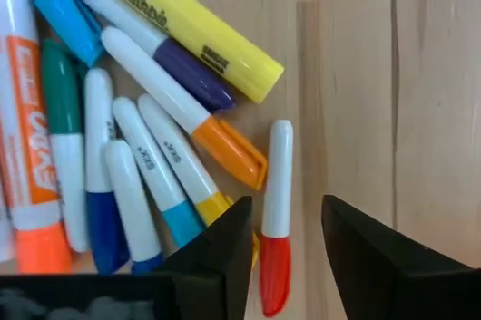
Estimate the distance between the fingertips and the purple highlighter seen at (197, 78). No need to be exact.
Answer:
68 mm.
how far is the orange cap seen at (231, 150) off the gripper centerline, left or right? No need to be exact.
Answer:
25 mm left.
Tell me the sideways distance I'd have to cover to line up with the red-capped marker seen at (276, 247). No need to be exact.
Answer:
6 mm left.
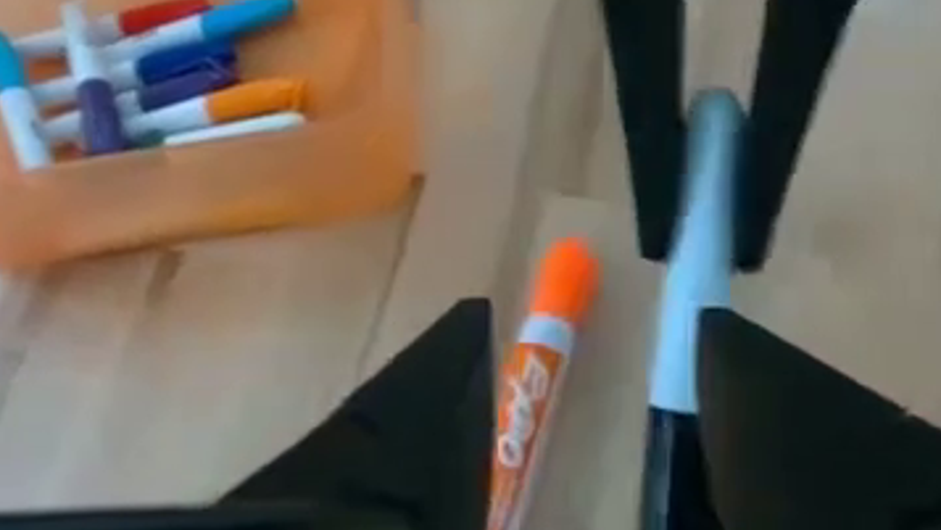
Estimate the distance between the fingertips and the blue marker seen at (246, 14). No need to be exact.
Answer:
276 mm.
